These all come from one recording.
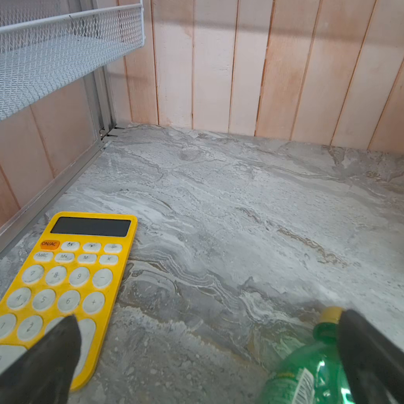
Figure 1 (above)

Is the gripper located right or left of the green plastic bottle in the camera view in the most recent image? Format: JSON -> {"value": "left"}
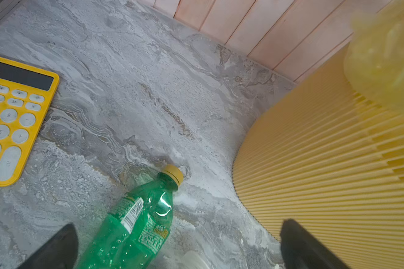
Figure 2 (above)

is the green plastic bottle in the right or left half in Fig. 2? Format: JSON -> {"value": "left"}
